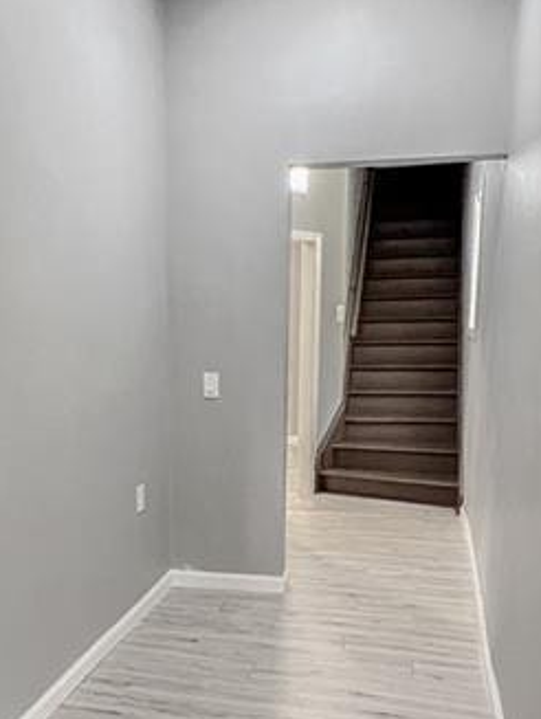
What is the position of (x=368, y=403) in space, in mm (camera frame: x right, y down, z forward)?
(835, 435, 6224)

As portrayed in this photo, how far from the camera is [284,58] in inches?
127

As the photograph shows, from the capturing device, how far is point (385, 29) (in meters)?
3.14

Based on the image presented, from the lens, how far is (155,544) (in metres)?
3.21

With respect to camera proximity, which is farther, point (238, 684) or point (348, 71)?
point (348, 71)

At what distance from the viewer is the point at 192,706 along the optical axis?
2.29 meters

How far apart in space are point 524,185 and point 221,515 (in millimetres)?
1937

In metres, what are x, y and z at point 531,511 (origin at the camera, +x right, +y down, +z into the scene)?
(0.69, 0.42, 1.90)

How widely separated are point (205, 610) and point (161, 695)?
2.56 feet

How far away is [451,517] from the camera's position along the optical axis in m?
4.74

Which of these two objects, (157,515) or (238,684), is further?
(157,515)

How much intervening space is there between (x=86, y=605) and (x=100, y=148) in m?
1.73

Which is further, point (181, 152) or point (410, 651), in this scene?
point (181, 152)

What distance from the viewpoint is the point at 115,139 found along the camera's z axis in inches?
111

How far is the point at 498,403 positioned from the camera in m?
3.03

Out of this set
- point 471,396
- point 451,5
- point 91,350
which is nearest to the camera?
point 91,350

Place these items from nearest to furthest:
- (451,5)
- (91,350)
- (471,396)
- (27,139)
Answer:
1. (27,139)
2. (91,350)
3. (451,5)
4. (471,396)

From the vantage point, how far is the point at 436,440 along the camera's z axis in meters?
5.68

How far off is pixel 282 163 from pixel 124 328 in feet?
3.44

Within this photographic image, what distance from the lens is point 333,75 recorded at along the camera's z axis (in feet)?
10.5

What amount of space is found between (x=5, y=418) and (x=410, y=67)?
2235 mm

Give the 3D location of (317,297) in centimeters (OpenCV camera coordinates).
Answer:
(33, -42, 536)

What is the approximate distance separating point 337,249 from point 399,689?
14.0ft
